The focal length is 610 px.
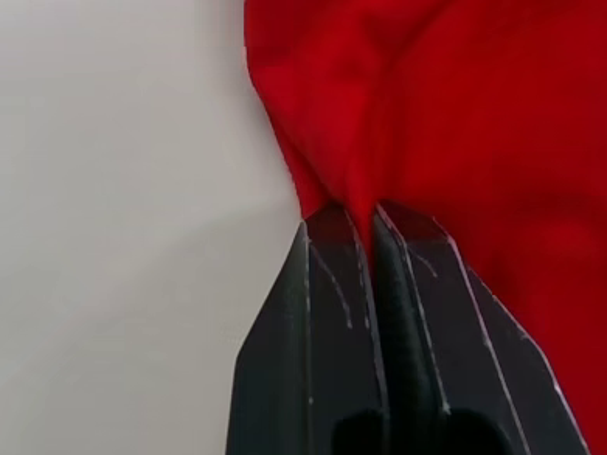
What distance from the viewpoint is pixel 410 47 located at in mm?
104

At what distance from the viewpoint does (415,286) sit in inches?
2.71

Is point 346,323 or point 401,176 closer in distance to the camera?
point 346,323

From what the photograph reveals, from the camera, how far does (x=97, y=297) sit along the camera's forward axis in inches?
4.02

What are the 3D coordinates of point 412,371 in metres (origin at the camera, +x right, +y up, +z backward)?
(0.011, -0.015, -0.065)

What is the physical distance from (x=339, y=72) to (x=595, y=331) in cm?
5.6

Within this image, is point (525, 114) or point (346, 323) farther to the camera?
point (525, 114)

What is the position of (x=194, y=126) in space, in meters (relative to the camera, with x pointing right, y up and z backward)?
(-0.019, 0.018, -0.108)

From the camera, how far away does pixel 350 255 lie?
0.238ft

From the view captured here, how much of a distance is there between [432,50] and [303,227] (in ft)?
0.153

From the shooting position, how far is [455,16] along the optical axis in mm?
107

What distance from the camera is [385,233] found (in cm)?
7.8

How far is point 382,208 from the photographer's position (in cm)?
8.3

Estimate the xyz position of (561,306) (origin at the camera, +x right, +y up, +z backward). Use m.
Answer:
(0.039, -0.012, -0.094)

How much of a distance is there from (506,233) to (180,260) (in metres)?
0.053

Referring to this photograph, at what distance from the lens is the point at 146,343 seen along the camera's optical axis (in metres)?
0.099

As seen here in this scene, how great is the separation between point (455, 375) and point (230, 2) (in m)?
0.078

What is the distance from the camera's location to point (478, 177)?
0.098 metres

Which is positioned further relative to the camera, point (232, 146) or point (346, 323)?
point (232, 146)

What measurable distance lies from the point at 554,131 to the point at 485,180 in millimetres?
15
